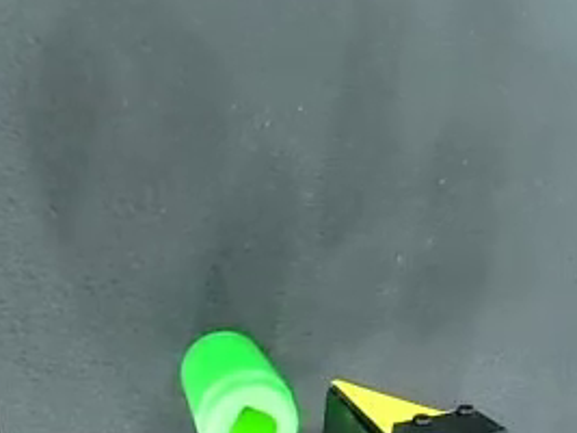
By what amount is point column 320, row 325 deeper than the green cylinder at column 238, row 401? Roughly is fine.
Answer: 60 millimeters.
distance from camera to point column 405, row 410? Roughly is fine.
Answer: 90 millimeters.
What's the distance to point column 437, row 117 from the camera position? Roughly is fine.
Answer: 173 millimeters.
